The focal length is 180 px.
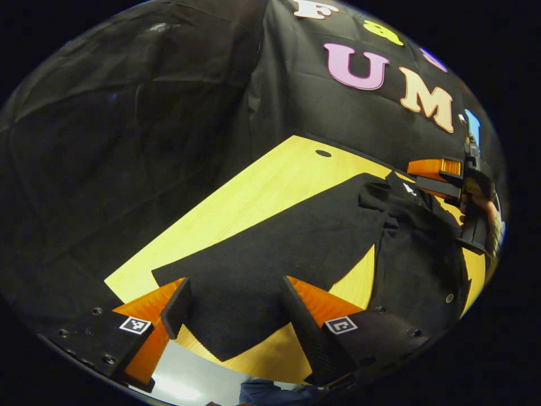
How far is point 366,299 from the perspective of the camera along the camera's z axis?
0.534 feet

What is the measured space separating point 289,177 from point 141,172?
1.208ft

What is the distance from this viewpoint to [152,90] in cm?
27.8

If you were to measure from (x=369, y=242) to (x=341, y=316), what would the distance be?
19.8 cm

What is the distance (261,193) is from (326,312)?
0.24 metres

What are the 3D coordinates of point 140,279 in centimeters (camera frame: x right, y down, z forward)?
(-13.0, 9.2, 13.1)

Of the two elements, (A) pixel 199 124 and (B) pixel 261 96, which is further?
(B) pixel 261 96

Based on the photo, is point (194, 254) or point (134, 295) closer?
point (134, 295)

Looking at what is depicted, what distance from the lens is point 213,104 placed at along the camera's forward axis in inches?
20.72

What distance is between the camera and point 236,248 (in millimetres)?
194

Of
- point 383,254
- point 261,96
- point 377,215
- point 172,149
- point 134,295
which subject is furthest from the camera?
point 261,96

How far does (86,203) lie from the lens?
0.23 m

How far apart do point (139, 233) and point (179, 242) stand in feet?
1.15

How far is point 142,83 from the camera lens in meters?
0.24

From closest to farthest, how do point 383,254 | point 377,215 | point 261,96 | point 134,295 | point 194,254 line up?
point 134,295, point 194,254, point 383,254, point 377,215, point 261,96

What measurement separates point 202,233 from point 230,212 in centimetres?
5.8

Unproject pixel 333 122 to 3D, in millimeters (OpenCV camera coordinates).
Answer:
(324, -440, 755)

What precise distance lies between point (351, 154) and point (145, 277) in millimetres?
683

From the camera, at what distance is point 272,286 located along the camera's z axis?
0.534 ft

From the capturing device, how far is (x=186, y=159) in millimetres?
522

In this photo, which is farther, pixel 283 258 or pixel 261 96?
pixel 261 96

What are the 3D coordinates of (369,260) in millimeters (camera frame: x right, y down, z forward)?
(144, 89, 212)

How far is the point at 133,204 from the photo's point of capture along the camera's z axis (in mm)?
368
